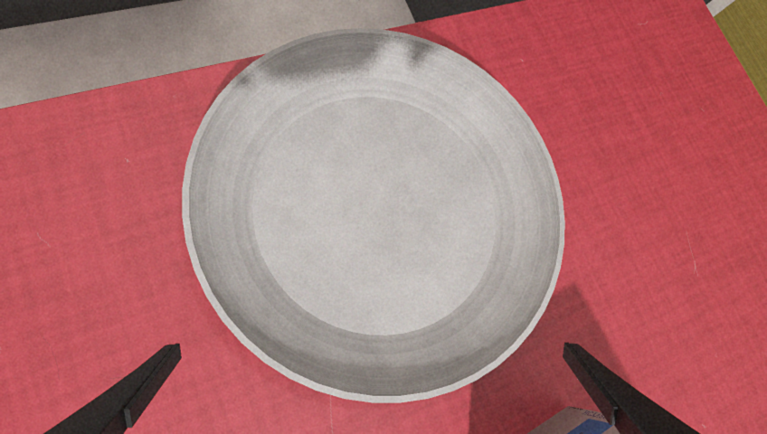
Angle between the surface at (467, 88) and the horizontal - 41 degrees
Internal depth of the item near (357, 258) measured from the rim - 3.1cm
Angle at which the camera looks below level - 70 degrees
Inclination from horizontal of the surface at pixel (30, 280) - 0 degrees
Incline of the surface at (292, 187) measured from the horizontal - 0 degrees
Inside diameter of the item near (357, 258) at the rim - 26.1cm
